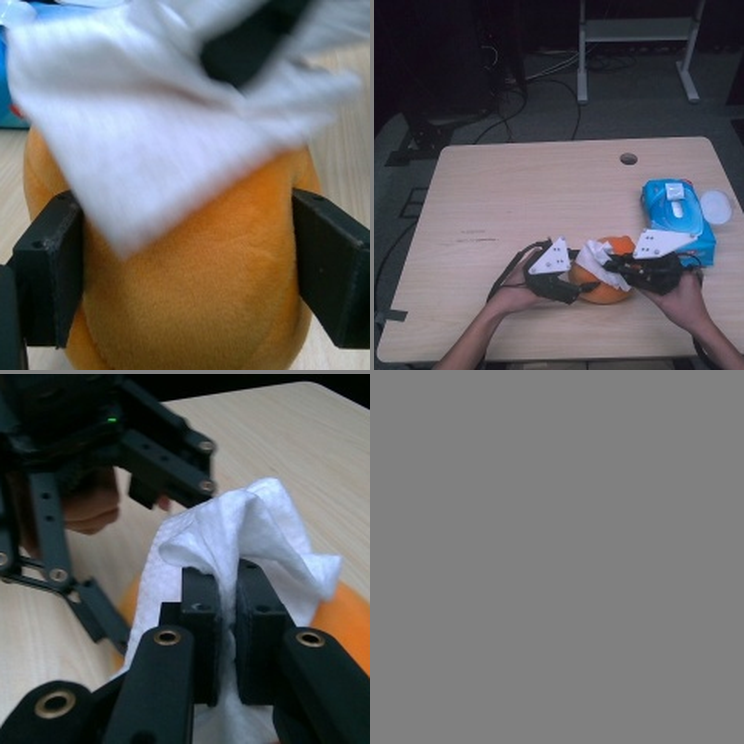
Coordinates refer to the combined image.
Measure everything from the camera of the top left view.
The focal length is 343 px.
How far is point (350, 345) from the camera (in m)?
0.073
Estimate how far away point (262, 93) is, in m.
0.087
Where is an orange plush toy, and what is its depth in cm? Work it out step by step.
Location: (192, 300)
Edges: (84, 263), (292, 262)
Apparent size = √((292 − 84)² + (263 − 262)²) = 208 px
True size ≈ 5.2 cm
Depth = focal length × true size / apparent size = 343 × 5.2 / 208 = 8.6 cm
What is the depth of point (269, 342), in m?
0.082
